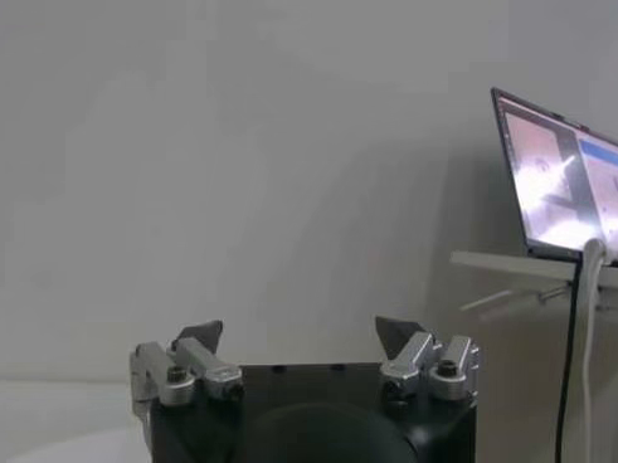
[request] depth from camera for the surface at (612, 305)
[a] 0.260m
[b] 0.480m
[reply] b
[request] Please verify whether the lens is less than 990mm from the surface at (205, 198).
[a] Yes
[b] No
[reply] a
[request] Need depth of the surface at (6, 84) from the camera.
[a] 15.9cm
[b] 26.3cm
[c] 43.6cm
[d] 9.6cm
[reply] c
